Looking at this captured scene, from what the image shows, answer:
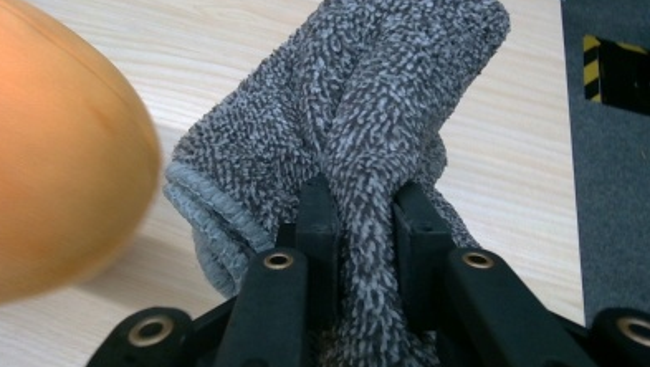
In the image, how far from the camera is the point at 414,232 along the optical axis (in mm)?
73

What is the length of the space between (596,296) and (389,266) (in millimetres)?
1083

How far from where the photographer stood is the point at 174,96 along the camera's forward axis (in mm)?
283

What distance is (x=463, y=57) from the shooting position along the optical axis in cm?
9.8

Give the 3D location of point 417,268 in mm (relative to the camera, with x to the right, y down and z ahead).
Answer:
(19, 17, 73)

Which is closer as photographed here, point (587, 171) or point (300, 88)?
point (300, 88)

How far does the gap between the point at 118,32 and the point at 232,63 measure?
0.360 feet

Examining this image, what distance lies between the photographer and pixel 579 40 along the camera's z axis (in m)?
1.330

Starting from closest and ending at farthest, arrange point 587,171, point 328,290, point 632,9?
1. point 328,290
2. point 587,171
3. point 632,9

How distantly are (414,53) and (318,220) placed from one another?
52 mm

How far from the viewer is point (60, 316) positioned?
201 millimetres

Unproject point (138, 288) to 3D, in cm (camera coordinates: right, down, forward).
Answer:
(-11.0, 6.2, 21.1)

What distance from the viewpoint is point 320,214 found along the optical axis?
79 mm

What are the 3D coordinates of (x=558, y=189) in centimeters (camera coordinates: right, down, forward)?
(17.1, 0.4, 26.2)

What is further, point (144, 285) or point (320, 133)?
point (144, 285)

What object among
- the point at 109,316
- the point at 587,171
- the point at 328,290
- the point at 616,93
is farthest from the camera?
the point at 616,93

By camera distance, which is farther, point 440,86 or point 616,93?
point 616,93

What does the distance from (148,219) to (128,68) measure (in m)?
0.142

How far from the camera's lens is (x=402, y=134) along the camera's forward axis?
8.9 cm

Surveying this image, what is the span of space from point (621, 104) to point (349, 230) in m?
1.514

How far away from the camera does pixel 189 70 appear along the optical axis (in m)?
0.297

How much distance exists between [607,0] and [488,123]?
1706 millimetres

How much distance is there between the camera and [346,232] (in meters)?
0.082
